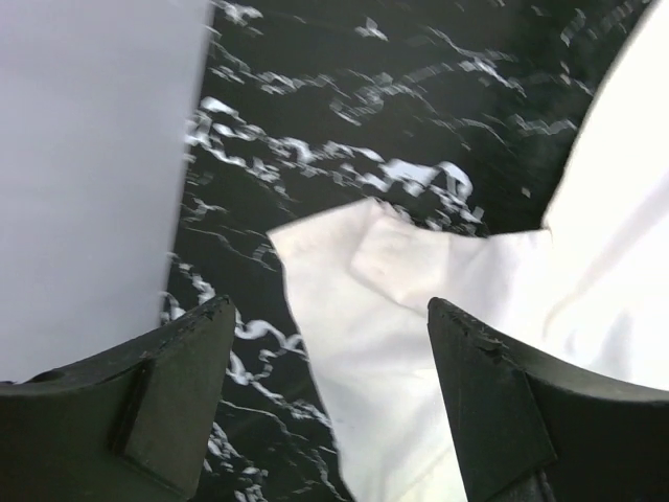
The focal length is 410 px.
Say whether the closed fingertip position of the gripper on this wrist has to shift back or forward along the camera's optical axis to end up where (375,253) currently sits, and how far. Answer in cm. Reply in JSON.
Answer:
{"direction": "forward", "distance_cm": 10.2}

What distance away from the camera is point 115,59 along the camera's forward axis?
0.815 ft

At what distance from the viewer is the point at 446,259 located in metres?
0.231

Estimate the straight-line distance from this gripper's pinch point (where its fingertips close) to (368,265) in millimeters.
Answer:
109

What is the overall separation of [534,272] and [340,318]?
0.404 feet

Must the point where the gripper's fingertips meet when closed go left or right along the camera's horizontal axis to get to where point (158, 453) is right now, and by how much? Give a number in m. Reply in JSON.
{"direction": "left", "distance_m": 0.036}

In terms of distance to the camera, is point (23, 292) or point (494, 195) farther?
point (23, 292)

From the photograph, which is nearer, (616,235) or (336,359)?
(616,235)

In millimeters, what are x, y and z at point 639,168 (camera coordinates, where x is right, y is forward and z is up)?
(130, 173, 37)

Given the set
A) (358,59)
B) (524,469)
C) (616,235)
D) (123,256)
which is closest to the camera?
(524,469)

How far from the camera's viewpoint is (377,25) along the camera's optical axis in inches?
9.06

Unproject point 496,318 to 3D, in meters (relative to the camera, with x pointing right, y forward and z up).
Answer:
(0.084, 0.213, -0.033)

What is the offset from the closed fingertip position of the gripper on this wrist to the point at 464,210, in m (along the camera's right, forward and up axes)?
(0.072, 0.073, 0.043)

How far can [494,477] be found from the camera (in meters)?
0.091

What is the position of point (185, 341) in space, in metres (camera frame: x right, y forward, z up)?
(-0.037, 0.100, -0.021)

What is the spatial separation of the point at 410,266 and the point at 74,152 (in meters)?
0.218

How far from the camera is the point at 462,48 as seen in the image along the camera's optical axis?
0.210 meters

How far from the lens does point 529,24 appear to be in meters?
0.193

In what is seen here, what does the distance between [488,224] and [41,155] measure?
0.844 ft

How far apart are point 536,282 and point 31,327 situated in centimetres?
31.6

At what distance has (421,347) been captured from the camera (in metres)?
0.246

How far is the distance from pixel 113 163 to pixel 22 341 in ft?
0.441

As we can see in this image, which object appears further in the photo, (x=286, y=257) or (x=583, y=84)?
(x=286, y=257)

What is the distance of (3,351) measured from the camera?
263 mm

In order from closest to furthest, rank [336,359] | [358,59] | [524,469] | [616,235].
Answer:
[524,469] < [616,235] < [358,59] < [336,359]

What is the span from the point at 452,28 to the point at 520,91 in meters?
0.049

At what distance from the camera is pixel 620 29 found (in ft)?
0.581
